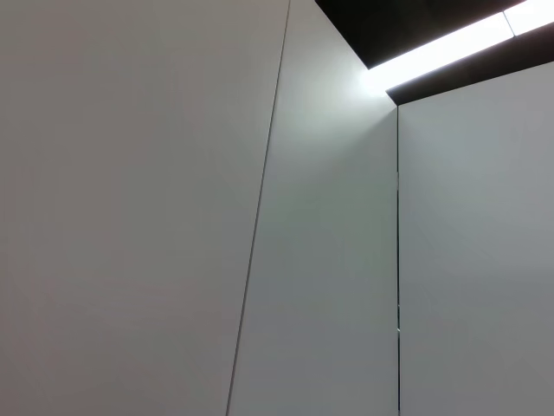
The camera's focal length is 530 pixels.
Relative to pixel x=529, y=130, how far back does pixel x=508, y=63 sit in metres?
roughly 1.76 m
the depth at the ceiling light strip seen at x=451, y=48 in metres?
roughly 2.36 m
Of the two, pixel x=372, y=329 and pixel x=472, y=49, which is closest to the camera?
pixel x=372, y=329
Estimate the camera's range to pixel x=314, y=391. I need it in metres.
roughly 0.64 m
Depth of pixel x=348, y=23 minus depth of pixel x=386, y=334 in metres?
roughly 1.89 m
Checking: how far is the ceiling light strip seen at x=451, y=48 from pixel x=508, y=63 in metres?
roughly 0.44 m
